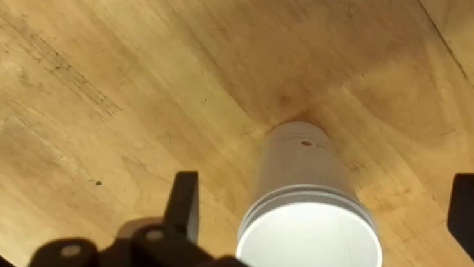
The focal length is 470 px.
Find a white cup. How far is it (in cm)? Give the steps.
Pixel: (308, 239)
Endpoints: (254, 195), (375, 232)
Apparent span = sqrt((375 - 254)^2 + (232 - 195)^2) = 127 px
Real span: about 7.5 cm
Distance = focal length * real span / apparent span = 470 * 7.5 / 127 = 27.8 cm
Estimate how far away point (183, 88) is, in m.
0.376
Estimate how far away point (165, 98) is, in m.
0.382
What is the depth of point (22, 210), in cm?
45.0
